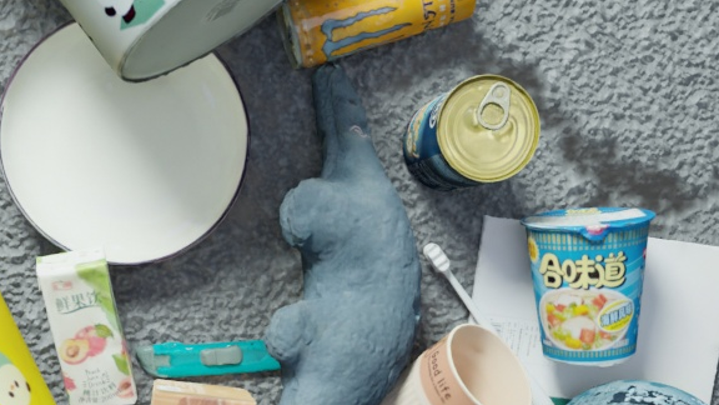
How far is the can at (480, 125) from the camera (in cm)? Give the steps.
Opposite edges: (404, 132), (539, 132)
Physical size ≈ 10.2 cm
Apparent size = 539 − 404 = 135 px
Focal length ≈ 1150 px
Depth = focal length × physical size ÷ apparent size = 1150 × 10.2 ÷ 135 = 86.9 cm
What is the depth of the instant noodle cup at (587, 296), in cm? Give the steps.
Opposite edges: (589, 207), (589, 364)
Physical size ≈ 12.1 cm
Apparent size = 364 − 207 = 157 px
Depth = focal length × physical size ÷ apparent size = 1150 × 12.1 ÷ 157 = 88.6 cm
